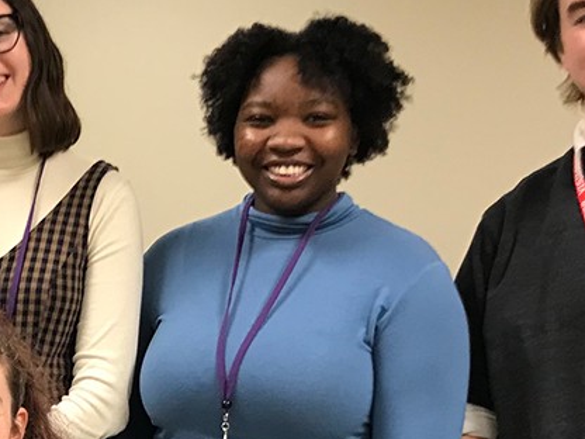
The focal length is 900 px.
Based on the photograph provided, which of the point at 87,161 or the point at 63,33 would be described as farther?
the point at 63,33

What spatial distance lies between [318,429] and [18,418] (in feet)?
1.55

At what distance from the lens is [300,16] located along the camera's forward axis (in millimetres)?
3449

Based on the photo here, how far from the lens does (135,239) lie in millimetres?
1682

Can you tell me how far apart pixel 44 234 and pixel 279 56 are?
529 millimetres

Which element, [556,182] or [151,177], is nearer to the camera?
[556,182]

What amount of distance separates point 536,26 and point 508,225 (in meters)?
0.38

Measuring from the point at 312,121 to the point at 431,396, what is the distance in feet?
1.73

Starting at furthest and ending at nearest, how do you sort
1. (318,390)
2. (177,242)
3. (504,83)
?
(504,83) > (177,242) > (318,390)

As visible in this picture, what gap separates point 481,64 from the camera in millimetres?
3279

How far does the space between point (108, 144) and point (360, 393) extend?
2384 mm

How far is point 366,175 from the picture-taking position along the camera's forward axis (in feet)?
11.1

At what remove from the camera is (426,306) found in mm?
1468

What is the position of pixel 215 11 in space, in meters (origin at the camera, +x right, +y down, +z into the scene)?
(-0.29, -0.79, 3.51)

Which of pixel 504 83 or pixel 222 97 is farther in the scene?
pixel 504 83

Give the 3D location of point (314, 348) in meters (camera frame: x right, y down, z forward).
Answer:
(0.04, 0.21, 1.46)

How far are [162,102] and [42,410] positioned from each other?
7.21ft

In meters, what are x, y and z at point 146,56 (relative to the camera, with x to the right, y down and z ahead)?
(-0.56, -0.62, 3.56)

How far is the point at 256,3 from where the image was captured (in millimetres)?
3478

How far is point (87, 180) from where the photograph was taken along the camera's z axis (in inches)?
66.9

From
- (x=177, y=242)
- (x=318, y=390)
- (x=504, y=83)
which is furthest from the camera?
(x=504, y=83)

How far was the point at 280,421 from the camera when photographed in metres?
1.46

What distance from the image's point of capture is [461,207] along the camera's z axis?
3.30m
